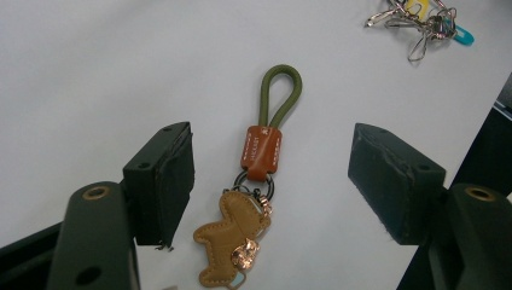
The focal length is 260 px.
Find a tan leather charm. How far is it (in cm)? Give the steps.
Position in the image: (226, 236)
Edge pixels: (199, 228), (255, 253)
Size in the image = sqrt((255 - 199)^2 + (253 - 228)^2) = 61 px
Real size: about 3.8 cm
Depth = focal length * real size / size in the image = 260 * 3.8 / 61 = 16.2 cm
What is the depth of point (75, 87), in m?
0.191
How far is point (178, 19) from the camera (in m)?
0.232
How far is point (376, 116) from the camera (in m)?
0.229
